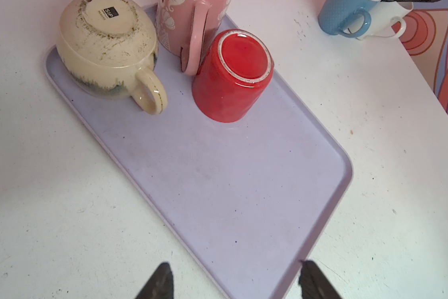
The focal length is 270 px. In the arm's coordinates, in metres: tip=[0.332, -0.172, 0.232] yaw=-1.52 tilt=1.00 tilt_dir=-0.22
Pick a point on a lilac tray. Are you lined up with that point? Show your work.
Lilac tray: at (225, 201)
Spot straight below the gripper: (153, 280)
Gap right in the picture ~ 0.076 m
Gap up in the picture ~ 0.079 m
Picture right, in the arm's axes = (cos(yaw), sin(yaw)) = (cos(-1.52), sin(-1.52)) = (0.051, -0.999)
Picture up, in the arm's axes = (-sin(yaw), cos(yaw)) = (0.999, 0.051)
Move = gap right * picture right + gap up * picture up = 0.076 * (0.051, -0.999) + 0.079 * (0.999, 0.051) = (0.083, -0.072) m
Goal = tip + move = (0.332, -0.172) + (0.083, -0.072) = (0.415, -0.244) m
Length of the move = sqrt(0.083**2 + (-0.072)**2) = 0.110 m
Lined up (within 0.02 m)? 0.110 >= 0.02, so no
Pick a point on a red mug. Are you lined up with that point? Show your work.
Red mug: at (235, 73)
Spot straight below the gripper: (153, 280)
Gap right in the picture ~ 0.055 m
Gap up in the picture ~ 0.193 m
Picture right, in the arm's axes = (cos(yaw), sin(yaw)) = (cos(-1.52), sin(-1.52)) = (0.051, -0.999)
Picture up, in the arm's axes = (-sin(yaw), cos(yaw)) = (0.999, 0.051)
Move = gap right * picture right + gap up * picture up = 0.055 * (0.051, -0.999) + 0.193 * (0.999, 0.051) = (0.196, -0.045) m
Goal = tip + move = (0.332, -0.172) + (0.196, -0.045) = (0.528, -0.217) m
Length of the move = sqrt(0.196**2 + (-0.045)**2) = 0.201 m
Lined up (within 0.02 m)? 0.201 >= 0.02, so no
